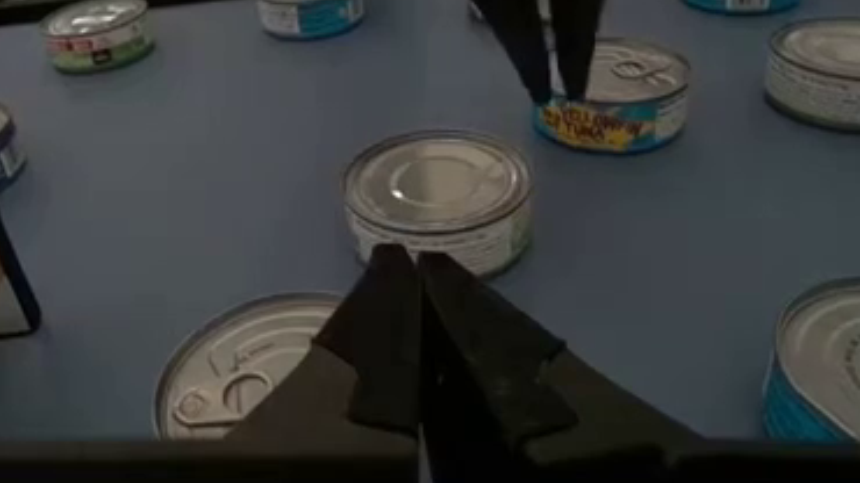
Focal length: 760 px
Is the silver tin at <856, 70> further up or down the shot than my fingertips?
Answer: up
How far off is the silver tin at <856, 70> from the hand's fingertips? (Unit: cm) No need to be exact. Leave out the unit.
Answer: 38
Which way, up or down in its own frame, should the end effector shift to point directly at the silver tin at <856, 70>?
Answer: down
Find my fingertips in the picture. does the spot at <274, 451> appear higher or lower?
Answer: lower
